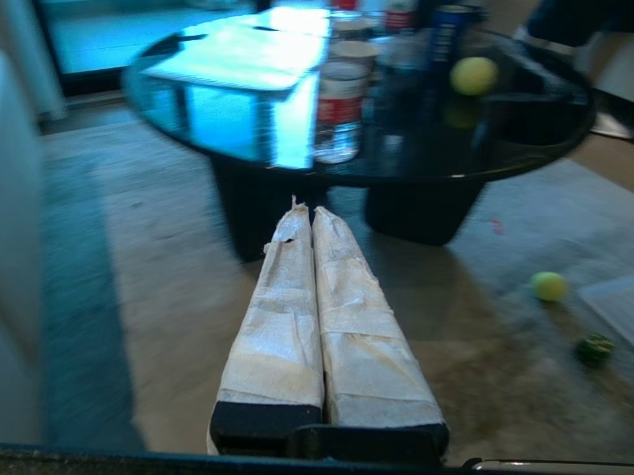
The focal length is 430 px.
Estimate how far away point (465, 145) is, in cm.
64.9
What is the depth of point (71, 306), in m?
0.99
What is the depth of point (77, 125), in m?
1.68
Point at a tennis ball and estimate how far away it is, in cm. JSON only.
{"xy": [472, 71], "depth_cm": 74.1}
